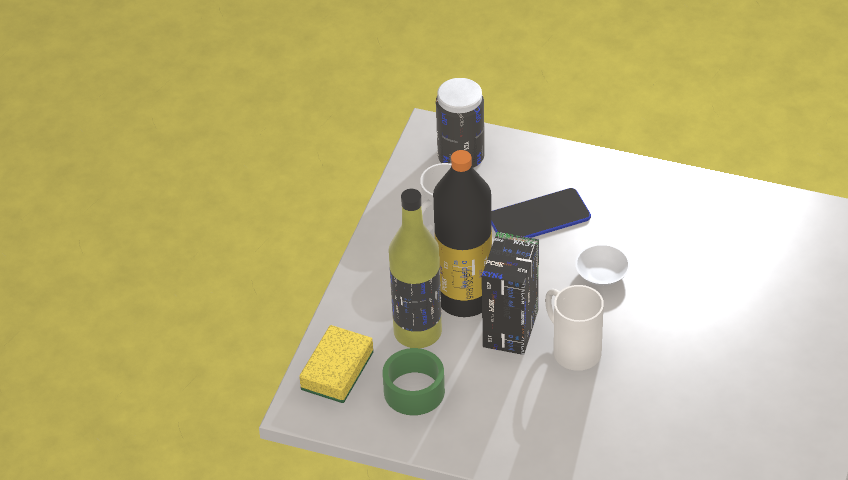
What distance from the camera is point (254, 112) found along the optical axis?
512.2 centimetres

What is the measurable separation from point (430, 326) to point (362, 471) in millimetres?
976

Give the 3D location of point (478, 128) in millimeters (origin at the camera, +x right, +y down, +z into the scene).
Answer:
(90, -184, 3737)

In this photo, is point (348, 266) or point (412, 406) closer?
point (412, 406)

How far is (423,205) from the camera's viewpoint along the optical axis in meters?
3.621

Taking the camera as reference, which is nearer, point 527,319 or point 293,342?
point 527,319

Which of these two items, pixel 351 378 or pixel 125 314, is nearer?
pixel 351 378

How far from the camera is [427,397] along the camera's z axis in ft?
11.212

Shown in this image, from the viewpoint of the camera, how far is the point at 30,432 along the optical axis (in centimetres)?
450.9

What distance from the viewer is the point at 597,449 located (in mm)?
3386

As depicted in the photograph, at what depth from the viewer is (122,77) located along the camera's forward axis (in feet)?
17.111

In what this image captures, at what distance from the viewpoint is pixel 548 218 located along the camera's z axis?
3.704 meters

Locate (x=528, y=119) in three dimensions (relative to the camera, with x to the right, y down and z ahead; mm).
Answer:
(234, -270, 5080)

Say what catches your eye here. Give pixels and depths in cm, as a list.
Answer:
- jar [460,120]: 370.5 cm
- phone [541,214]: 371.0 cm

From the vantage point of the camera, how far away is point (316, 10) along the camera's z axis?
17.570ft

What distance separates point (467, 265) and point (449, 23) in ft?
6.245

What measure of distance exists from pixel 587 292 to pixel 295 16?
205.1 cm

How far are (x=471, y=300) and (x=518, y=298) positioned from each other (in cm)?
14.1
